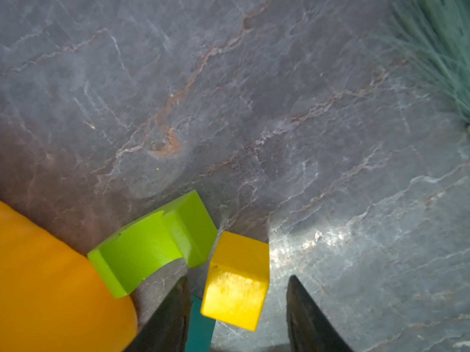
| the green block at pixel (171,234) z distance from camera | 9.4 cm. |
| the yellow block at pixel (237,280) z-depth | 9.4 cm. |
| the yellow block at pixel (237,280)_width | 2.8 cm. |
